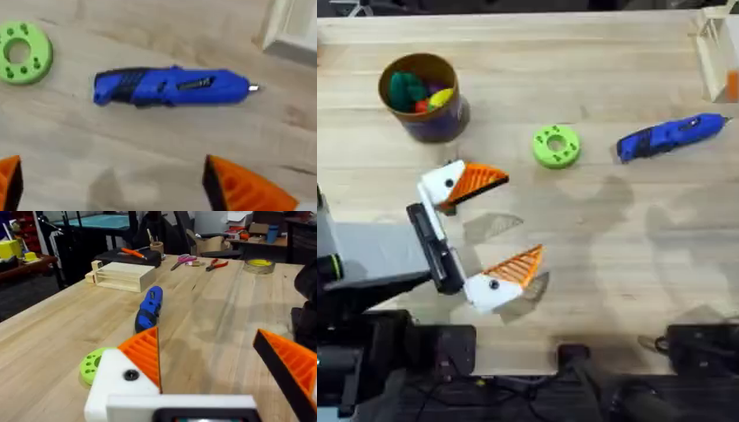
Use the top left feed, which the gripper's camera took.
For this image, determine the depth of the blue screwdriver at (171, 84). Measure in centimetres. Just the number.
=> 47.7
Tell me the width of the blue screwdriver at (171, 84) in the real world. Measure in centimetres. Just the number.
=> 5.1
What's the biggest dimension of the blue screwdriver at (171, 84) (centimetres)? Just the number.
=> 20.1
